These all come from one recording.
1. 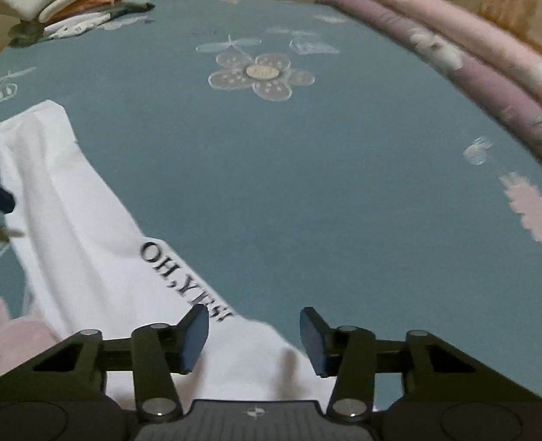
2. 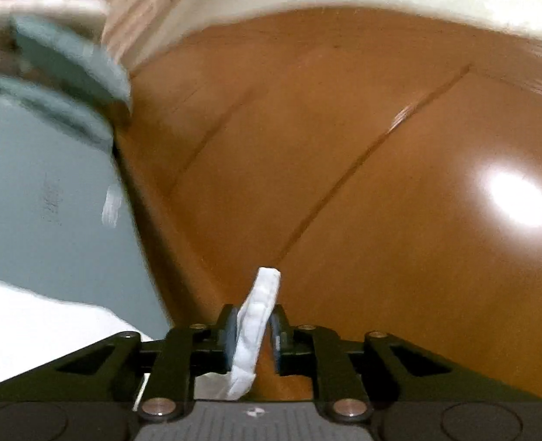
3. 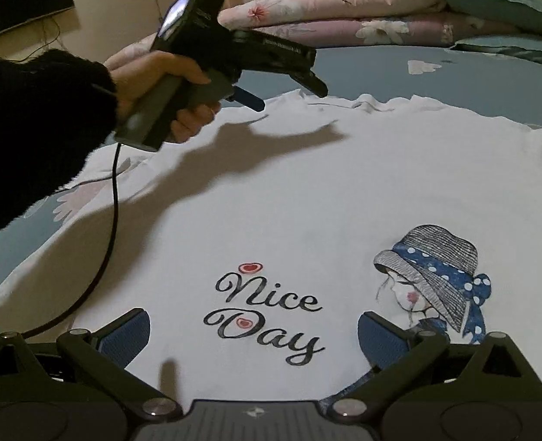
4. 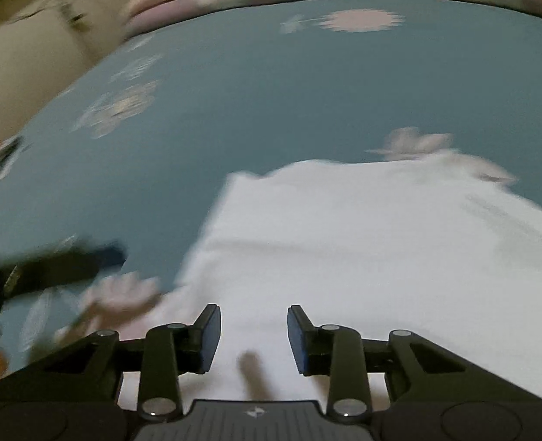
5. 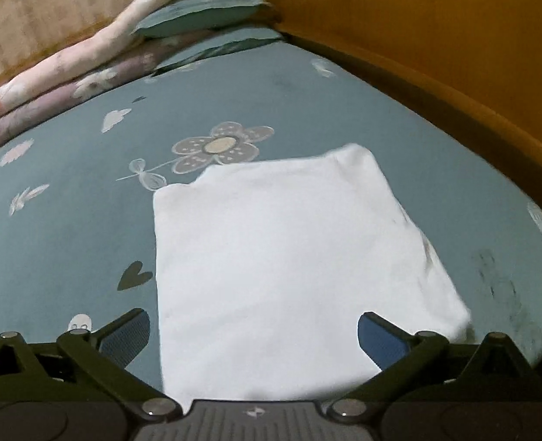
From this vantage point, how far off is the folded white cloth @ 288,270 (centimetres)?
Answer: 24.1 centimetres
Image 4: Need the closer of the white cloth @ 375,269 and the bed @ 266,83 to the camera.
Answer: the white cloth
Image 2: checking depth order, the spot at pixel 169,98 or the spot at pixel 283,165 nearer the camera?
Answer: the spot at pixel 283,165
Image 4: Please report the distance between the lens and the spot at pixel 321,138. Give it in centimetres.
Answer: 30.3 centimetres
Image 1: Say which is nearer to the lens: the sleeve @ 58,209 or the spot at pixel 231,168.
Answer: the sleeve @ 58,209
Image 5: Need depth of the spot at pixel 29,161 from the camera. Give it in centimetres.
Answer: 62.1 centimetres
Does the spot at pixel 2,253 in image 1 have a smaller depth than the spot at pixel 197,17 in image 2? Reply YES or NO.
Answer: YES
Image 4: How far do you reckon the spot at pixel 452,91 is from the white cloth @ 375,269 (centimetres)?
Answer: 24.1 centimetres
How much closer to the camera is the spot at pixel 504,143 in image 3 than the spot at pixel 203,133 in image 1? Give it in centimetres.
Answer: 8.0 centimetres
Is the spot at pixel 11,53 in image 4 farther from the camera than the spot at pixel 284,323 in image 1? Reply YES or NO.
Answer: YES
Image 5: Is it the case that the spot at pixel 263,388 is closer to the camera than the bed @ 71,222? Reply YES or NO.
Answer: YES
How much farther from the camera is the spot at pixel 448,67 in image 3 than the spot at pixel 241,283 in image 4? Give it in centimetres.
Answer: 28.8 centimetres
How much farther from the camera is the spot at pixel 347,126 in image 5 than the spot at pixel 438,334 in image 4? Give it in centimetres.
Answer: 28.3 centimetres
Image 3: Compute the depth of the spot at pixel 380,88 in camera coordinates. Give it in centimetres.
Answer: 43.6 centimetres
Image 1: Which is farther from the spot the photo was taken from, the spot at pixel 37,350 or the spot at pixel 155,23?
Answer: the spot at pixel 155,23
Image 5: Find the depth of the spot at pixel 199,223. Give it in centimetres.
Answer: 30.8 centimetres
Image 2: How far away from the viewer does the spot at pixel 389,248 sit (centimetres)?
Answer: 22.7 centimetres
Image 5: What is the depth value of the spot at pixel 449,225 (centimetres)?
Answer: 27.5 centimetres
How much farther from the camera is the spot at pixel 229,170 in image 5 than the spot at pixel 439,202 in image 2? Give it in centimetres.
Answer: 14.4 centimetres
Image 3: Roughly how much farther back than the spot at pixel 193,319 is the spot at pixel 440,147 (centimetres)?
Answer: 9.2 centimetres
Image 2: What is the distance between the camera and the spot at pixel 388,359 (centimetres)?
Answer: 7.3 centimetres
